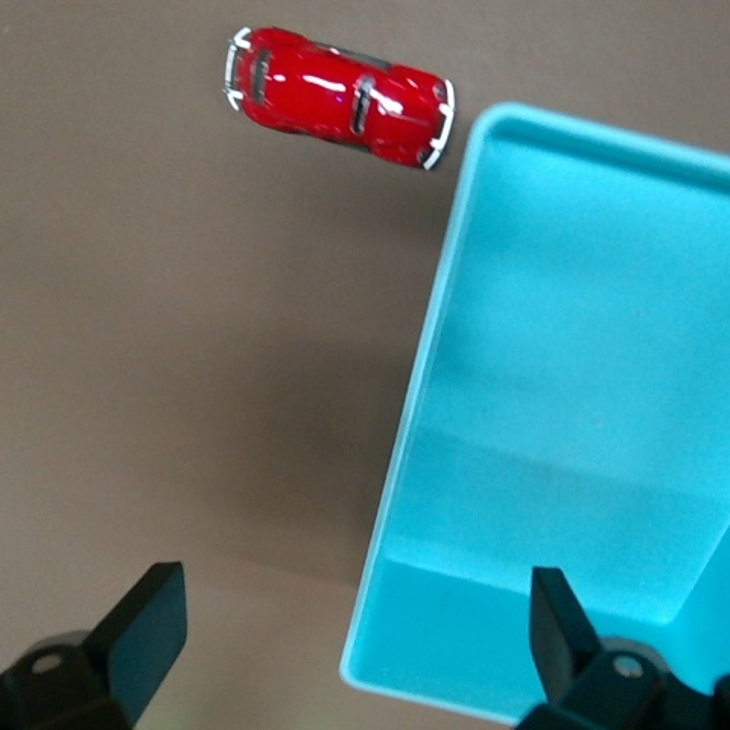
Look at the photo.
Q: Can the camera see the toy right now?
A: Yes.
